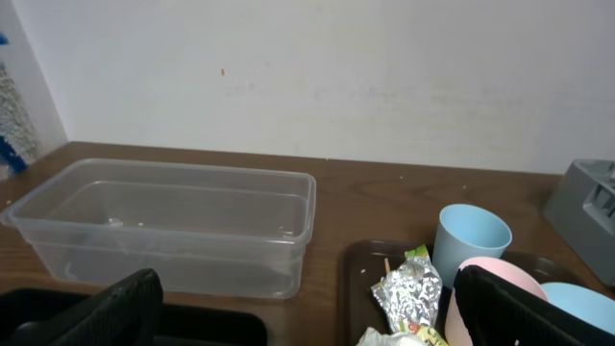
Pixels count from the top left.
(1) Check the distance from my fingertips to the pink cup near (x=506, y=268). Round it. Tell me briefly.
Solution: About 28 cm.
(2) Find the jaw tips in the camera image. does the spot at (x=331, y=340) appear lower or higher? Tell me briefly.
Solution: The spot at (x=331, y=340) is lower in the camera image.
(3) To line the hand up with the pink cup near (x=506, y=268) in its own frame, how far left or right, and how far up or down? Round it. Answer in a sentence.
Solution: The in-plane displacement from the gripper axis to the pink cup near (x=506, y=268) amounts to 19 cm right and 14 cm down.
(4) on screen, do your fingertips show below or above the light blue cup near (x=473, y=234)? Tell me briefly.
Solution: The fingertips appear below the light blue cup near (x=473, y=234) in the picture.
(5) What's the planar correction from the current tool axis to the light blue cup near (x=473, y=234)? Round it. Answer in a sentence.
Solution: It's 20 cm right and 16 cm down in the gripper's frame.
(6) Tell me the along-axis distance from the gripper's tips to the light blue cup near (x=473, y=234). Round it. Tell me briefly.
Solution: Roughly 24 cm ahead of the tips.
